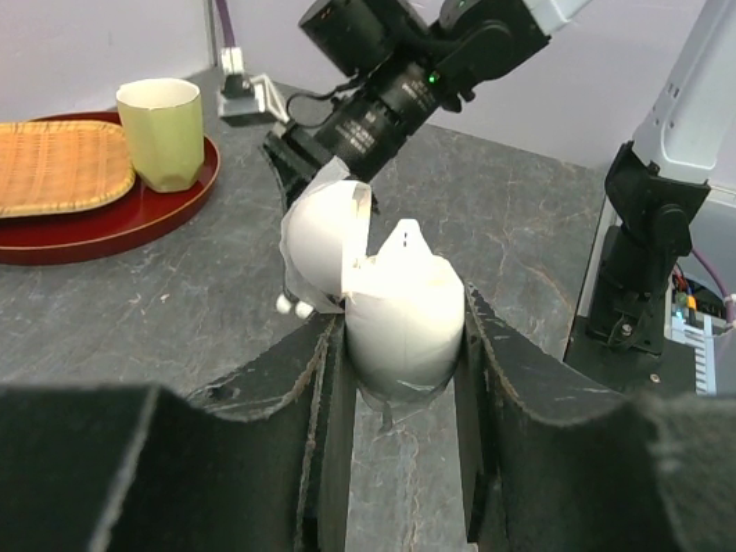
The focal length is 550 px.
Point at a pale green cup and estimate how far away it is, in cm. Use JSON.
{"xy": [161, 108], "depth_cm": 54.9}
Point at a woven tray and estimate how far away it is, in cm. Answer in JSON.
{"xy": [25, 169], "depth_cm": 60.8}
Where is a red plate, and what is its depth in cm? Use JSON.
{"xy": [118, 226], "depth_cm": 56.1}
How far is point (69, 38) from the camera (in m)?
0.744
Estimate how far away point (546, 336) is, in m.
0.507
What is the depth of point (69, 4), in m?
0.730
